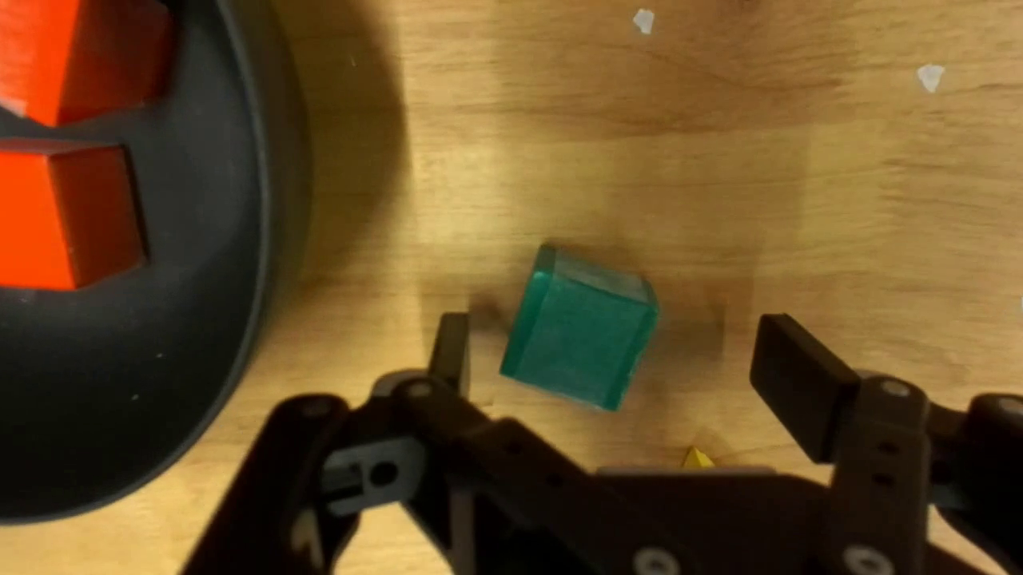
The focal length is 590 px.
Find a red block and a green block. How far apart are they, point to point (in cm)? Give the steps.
Red block: at (69, 224), depth ≈ 15.4 cm
Green block: at (587, 310), depth ≈ 14.8 cm
Offset in the image plane ≈ 13.7 cm
Depth offset = 15.4 - 14.8 = 0.6 cm
Straight-line distance = √(offset in the image plane² + depth offset²) = √(13.7² + 0.6²) = 13.7 cm
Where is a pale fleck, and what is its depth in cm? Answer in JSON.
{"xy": [929, 73], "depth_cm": 14.6}
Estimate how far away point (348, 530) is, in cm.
11.2
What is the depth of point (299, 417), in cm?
10.5
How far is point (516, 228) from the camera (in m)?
0.17
